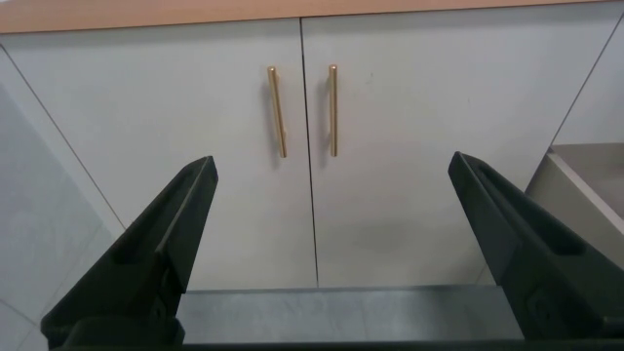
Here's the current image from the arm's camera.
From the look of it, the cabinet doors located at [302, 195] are 0.540 metres from the camera.
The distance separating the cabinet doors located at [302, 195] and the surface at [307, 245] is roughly 0.144 metres.
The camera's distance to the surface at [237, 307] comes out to 0.840 metres.
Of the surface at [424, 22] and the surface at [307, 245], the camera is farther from the surface at [307, 245].
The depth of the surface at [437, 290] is 0.851 metres.
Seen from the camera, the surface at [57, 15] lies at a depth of 0.344 metres.
